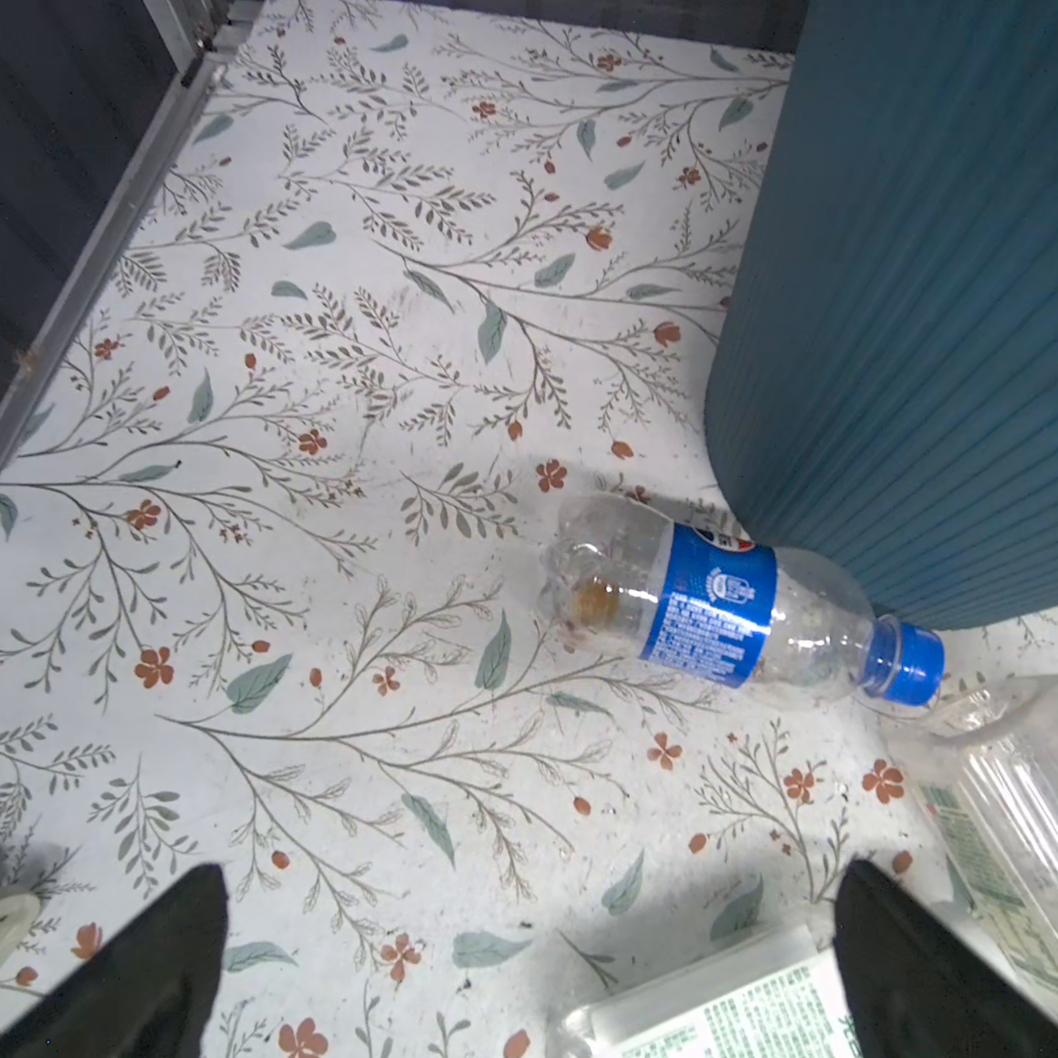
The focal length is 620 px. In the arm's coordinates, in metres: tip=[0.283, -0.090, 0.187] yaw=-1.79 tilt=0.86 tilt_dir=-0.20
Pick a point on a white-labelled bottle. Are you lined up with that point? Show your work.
White-labelled bottle: pixel (720, 1033)
Going straight down, the gripper lands at: (530, 854)
Gap right in the picture ≈ 0.063 m
Gap up in the picture ≈ -0.049 m
Picture right, in the arm's axes = (cos(yaw), sin(yaw)) = (cos(-1.79), sin(-1.79)) = (-0.217, -0.976)
Picture up, in the arm's axes = (-sin(yaw), cos(yaw)) = (0.976, -0.217)
Move = gap right * picture right + gap up * picture up = 0.063 * (-0.217, -0.976) + (-0.049) * (0.976, -0.217) = (-0.061, -0.051) m
Goal = tip + move = (0.283, -0.090) + (-0.061, -0.051) = (0.222, -0.141) m
Length of the move = sqrt((-0.061)^2 + (-0.051)^2) = 0.080 m
Lined up (within 0.02 m)? 0.080 >= 0.02, so no
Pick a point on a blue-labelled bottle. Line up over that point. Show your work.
Blue-labelled bottle: pixel (720, 607)
Going straight down, the gripper lands at: (530, 854)
Gap right in the picture ≈ 0.073 m
Gap up in the picture ≈ 0.080 m
Picture right, in the arm's axes = (cos(yaw), sin(yaw)) = (cos(-1.79), sin(-1.79)) = (-0.217, -0.976)
Picture up, in the arm's axes = (-sin(yaw), cos(yaw)) = (0.976, -0.217)
Move = gap right * picture right + gap up * picture up = 0.073 * (-0.217, -0.976) + 0.080 * (0.976, -0.217) = (0.062, -0.089) m
Goal = tip + move = (0.283, -0.090) + (0.062, -0.089) = (0.345, -0.179) m
Length of the move = sqrt(0.062^2 + (-0.089)^2) = 0.108 m
Lined up before the move (within 0.02 m)? 0.108 >= 0.02, so no
